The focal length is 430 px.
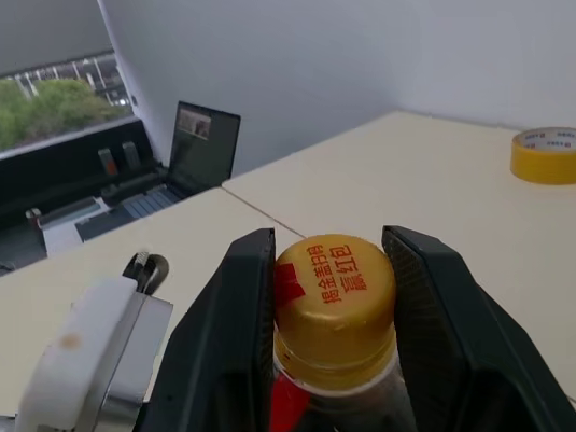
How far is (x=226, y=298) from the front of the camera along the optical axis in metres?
0.069

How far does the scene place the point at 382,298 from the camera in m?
0.081

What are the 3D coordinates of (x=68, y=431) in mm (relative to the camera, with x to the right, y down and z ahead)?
(-44, 43, 85)

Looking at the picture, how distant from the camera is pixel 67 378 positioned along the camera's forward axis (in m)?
0.086

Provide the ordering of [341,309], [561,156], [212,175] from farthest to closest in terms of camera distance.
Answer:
[212,175] → [561,156] → [341,309]

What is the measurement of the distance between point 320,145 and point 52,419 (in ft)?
2.160

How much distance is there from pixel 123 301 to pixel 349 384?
57mm

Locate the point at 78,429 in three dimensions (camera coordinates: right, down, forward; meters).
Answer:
(-0.042, 0.043, 0.086)

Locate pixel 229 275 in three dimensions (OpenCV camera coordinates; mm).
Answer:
(-10, 10, 74)

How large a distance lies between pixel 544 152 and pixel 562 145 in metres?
0.047

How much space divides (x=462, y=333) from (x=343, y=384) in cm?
3.3

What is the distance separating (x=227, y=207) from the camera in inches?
21.78

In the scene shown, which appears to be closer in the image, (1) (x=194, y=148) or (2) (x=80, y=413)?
(2) (x=80, y=413)

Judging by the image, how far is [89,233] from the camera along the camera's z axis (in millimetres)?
831

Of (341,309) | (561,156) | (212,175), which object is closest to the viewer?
(341,309)

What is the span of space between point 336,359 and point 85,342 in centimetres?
5.4

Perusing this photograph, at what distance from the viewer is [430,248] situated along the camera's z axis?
0.082 m

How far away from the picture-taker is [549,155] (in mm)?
448

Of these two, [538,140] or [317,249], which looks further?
[538,140]

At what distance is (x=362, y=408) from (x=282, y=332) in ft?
0.095

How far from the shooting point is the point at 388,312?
0.266ft

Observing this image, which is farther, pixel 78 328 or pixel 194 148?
pixel 194 148

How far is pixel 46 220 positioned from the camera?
881mm
